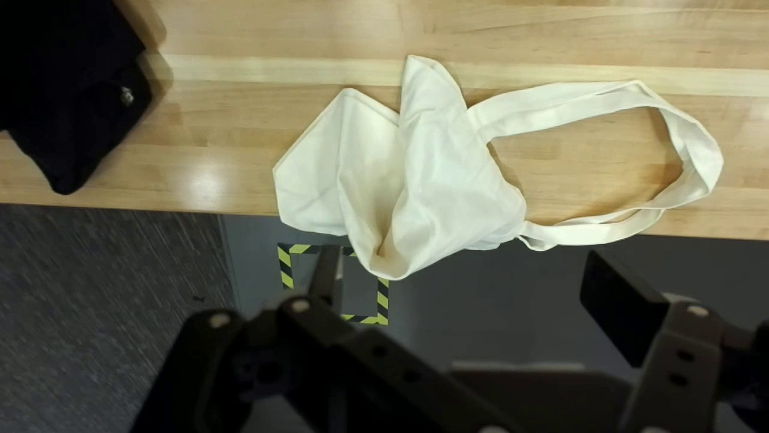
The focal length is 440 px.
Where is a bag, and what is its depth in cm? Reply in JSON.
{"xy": [391, 181], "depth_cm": 51.3}
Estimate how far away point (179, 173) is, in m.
0.541
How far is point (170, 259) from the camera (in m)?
2.080
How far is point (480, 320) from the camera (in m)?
1.943
